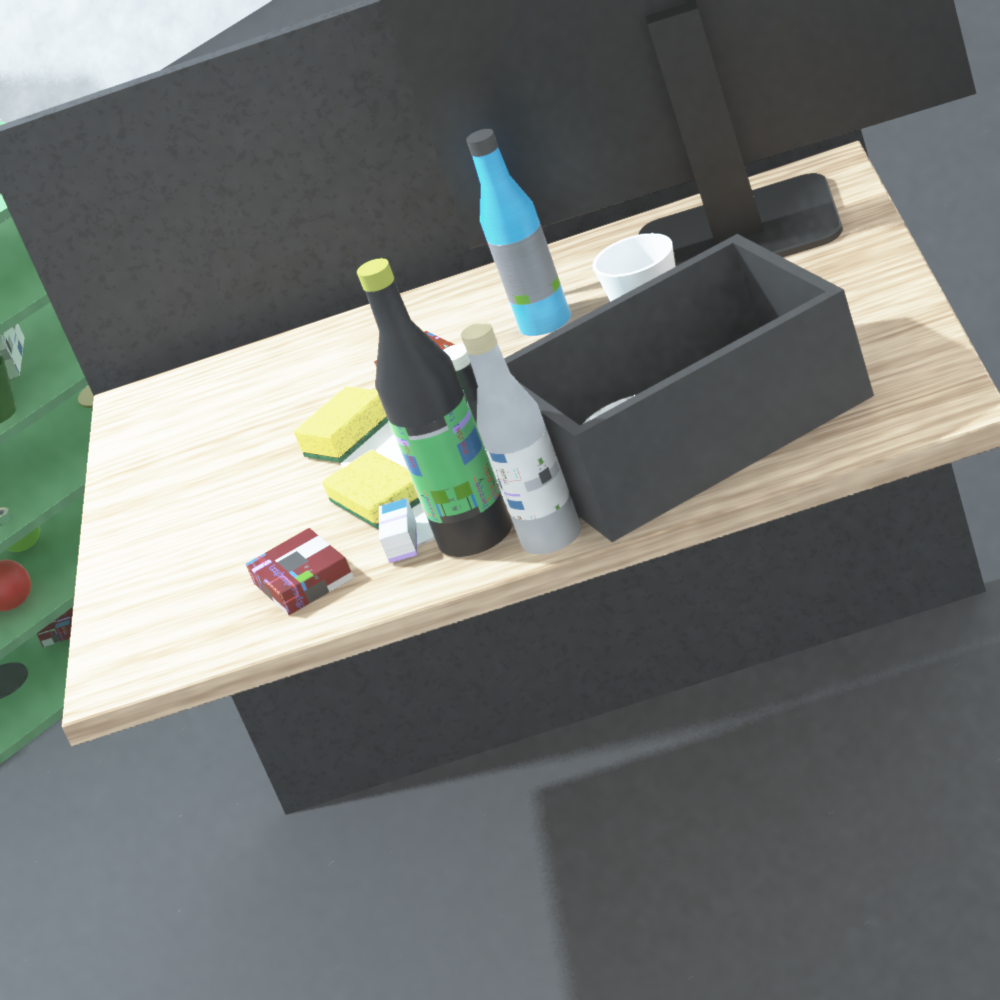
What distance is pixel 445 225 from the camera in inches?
121.23

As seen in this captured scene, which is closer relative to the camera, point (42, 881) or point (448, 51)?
point (448, 51)

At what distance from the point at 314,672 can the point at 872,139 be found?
1761 millimetres

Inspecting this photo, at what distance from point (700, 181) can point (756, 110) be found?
97mm

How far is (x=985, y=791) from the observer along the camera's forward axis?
120.88 inches

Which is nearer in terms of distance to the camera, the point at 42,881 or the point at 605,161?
the point at 605,161

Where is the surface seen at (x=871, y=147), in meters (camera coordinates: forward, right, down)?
(4.598, 0.648, -0.615)

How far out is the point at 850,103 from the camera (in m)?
2.839

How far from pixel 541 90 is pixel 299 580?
63.4 centimetres

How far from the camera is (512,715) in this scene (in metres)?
3.428

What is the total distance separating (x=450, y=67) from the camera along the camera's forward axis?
110.40 inches

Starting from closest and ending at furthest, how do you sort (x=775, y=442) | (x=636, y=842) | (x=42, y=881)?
(x=775, y=442) < (x=636, y=842) < (x=42, y=881)

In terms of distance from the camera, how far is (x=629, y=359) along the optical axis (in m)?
2.625

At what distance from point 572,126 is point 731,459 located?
0.528 meters

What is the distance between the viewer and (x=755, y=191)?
297.6 centimetres

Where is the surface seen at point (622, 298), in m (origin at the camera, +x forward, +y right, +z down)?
(2.604, 0.121, -0.199)

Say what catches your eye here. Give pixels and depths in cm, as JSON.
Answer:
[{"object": "sponge", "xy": [341, 425], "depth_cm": 275.6}, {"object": "bottle", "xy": [519, 449], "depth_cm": 242.9}]

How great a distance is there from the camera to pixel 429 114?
2831mm
